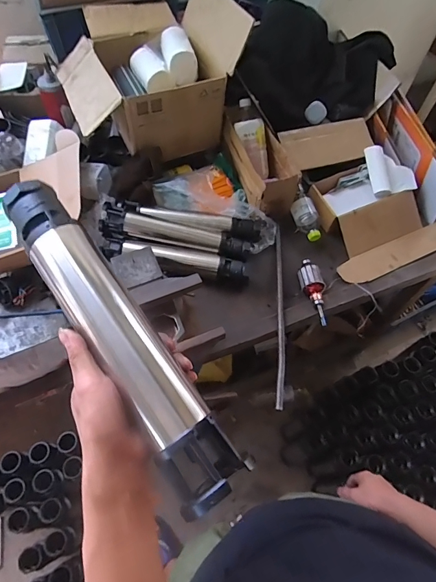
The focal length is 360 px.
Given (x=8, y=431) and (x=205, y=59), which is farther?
(x=8, y=431)

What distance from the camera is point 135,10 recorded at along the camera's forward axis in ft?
3.343

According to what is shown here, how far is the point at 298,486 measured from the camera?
4.471 feet

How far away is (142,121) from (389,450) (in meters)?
1.160

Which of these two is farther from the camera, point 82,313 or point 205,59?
point 205,59

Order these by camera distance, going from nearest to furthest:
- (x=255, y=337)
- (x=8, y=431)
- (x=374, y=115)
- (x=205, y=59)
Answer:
(x=255, y=337)
(x=205, y=59)
(x=374, y=115)
(x=8, y=431)

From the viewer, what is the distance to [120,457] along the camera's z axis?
30.7 centimetres

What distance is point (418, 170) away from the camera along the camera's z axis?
3.414ft

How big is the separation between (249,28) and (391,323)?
128.4 cm

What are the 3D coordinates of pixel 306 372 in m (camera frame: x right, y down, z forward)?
(0.360, 0.335, 1.498)

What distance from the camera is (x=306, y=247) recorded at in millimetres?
976

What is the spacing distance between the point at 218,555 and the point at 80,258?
41.5cm

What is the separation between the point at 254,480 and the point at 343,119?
1.255m

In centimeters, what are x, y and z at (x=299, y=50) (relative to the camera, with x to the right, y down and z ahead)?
(21.7, -64.2, 96.3)

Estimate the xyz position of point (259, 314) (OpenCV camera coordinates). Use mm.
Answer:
(100, 55, 882)

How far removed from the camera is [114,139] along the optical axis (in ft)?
3.633

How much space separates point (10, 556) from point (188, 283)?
3.980ft

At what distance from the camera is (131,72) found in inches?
40.56

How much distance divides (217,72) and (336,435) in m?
1.070

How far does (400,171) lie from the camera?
1019mm

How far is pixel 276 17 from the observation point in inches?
43.05

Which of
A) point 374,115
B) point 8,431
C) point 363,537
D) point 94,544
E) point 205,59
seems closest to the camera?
point 94,544

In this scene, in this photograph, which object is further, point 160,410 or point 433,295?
point 433,295
